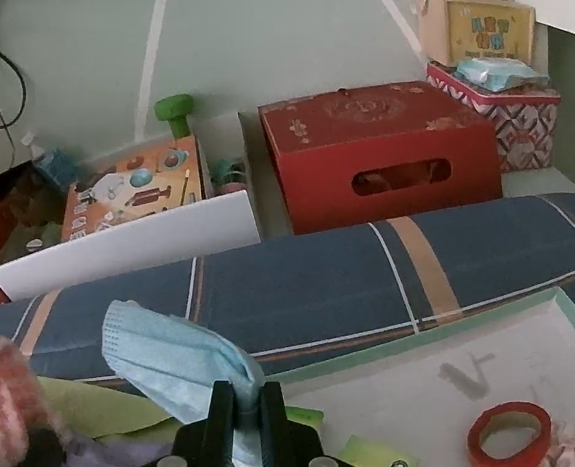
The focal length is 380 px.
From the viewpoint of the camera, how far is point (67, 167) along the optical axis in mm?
635

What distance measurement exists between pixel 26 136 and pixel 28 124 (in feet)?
0.130

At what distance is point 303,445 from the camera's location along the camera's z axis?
8.4cm

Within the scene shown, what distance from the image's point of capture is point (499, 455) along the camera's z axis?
191 mm

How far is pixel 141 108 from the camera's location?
0.654m

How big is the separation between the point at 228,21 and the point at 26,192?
477mm

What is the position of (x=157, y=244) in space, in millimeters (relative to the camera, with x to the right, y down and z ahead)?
(-159, 11, 449)

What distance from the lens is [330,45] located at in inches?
25.17

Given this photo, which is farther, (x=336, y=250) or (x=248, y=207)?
(x=248, y=207)

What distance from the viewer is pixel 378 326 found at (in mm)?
300

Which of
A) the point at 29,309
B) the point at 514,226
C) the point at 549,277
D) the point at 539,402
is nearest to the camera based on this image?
the point at 539,402

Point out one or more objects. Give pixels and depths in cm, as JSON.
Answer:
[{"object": "white tray", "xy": [543, 362], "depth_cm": 23.6}, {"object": "red tape roll", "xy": [510, 441], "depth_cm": 19.6}, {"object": "crumpled blue face mask", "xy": [173, 361], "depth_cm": 13.0}, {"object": "red box", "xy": [383, 154], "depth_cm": 49.0}]

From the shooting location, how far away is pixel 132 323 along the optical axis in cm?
14.3

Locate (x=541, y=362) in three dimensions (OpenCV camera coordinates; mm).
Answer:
(201, 88, 236)

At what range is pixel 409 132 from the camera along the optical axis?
489mm

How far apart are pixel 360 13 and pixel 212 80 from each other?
300mm

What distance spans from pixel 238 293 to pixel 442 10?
560mm

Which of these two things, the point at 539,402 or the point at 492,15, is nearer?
the point at 539,402
